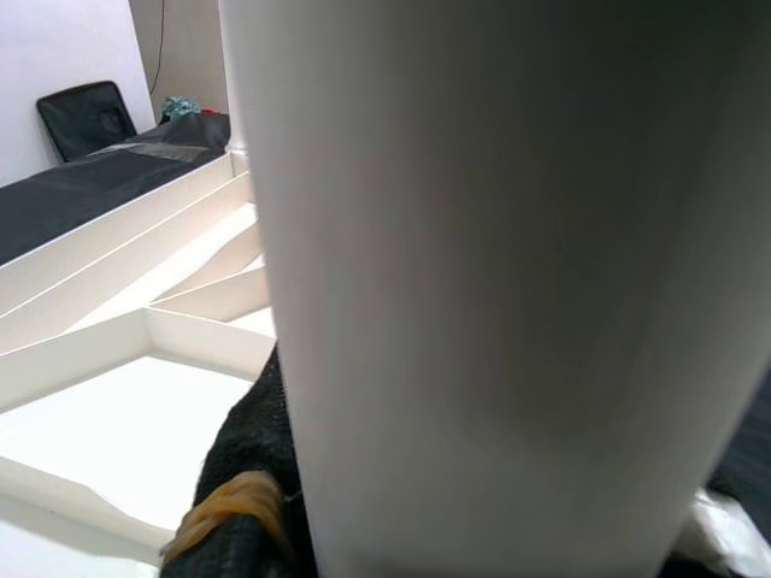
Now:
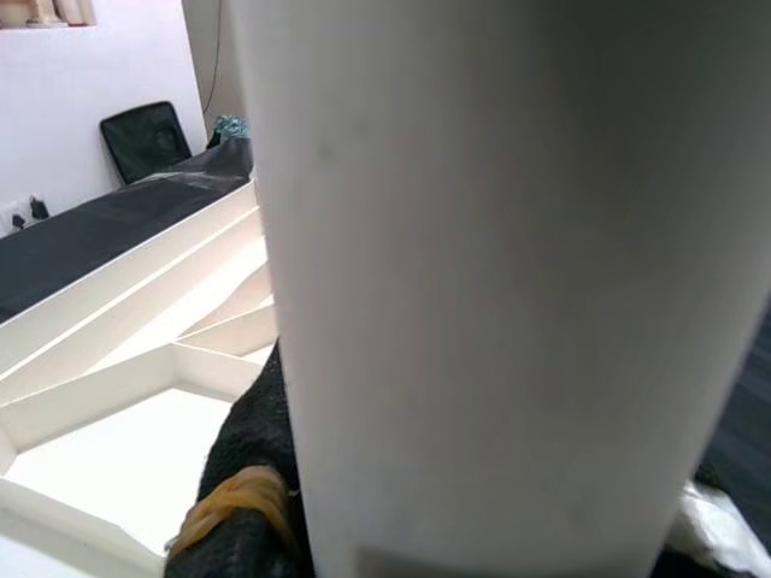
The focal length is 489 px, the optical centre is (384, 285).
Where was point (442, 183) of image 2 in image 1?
out of view
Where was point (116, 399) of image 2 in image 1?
[88, 366]
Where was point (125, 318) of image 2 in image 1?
[92, 286]
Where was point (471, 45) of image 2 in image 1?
out of view
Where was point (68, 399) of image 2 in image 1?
[36, 367]
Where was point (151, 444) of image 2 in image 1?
[131, 410]
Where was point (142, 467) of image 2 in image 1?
[124, 432]
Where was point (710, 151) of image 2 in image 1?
out of view
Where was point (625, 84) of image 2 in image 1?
out of view
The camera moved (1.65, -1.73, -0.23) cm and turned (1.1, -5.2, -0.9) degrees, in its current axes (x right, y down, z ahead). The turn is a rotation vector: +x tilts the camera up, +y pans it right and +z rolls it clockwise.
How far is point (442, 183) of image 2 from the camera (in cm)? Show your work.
Match in image 1: out of view, so can't triangulate
Estimated depth ~ 4.2 cm
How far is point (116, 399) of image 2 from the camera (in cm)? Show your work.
Match in image 1: (88, 366)
Lens distortion: small
Corrected for the turn = (88, 366) rotated by (-1.1, 5.2, 0.9) degrees = (144, 367)
Parallax in y = 367 - 399 = -32 px
Pixels from centre = 367 - 285 = 82 px
Depth = (focal length * move down - pixels from centre * move ahead) / parallax = (489 * (-1.73) - 82 * (-0.23)) / (-32) = (-845.97 - (-18.86)) / (-32) = -827.11 / (-32) = 25.8 cm
